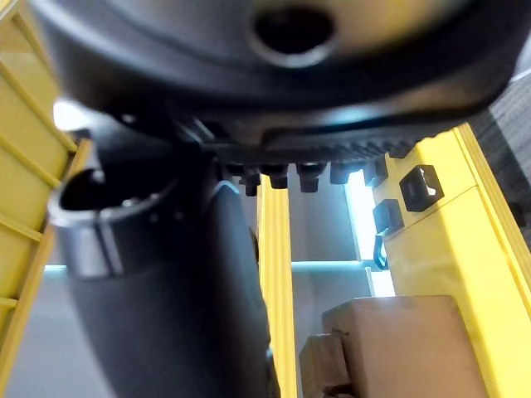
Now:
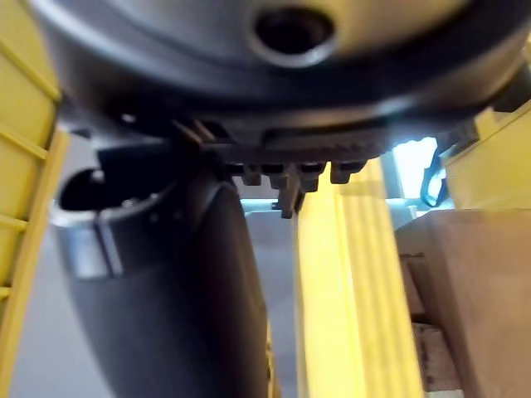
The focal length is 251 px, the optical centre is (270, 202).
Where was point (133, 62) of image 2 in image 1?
on the gripper
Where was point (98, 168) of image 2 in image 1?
on the gripper
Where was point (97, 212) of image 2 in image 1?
on the gripper
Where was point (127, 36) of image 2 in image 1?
on the gripper
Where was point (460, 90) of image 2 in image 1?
on the gripper
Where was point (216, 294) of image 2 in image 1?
on the gripper
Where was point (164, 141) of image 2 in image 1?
on the gripper
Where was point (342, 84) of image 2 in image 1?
on the gripper
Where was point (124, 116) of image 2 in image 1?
on the gripper
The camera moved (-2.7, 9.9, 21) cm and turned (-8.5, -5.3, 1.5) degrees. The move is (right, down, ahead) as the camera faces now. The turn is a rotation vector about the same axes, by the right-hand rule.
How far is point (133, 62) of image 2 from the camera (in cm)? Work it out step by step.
Match in image 1: it moves with the camera, so can't triangulate
Depth by eye ≈ 4.6 cm
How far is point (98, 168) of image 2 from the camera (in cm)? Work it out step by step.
Match in image 1: it moves with the camera, so can't triangulate
Depth by eye ≈ 5.8 cm
